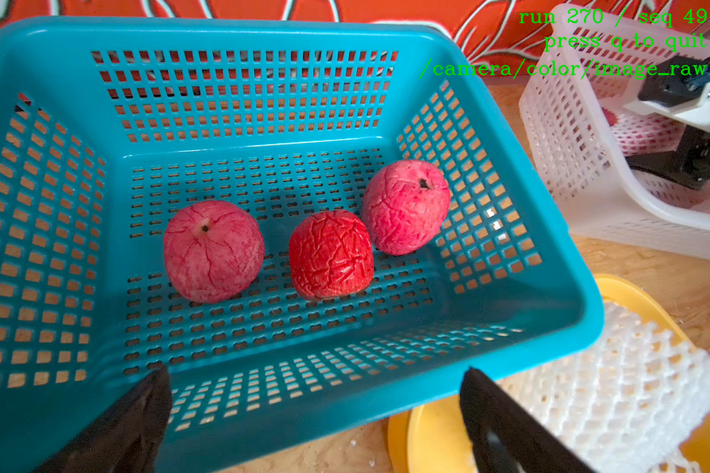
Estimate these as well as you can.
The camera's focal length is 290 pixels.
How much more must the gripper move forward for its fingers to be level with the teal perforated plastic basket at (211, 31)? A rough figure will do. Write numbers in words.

one hundred ninety-five millimetres

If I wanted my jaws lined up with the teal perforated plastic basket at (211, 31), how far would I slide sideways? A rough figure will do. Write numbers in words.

eighty millimetres to the left

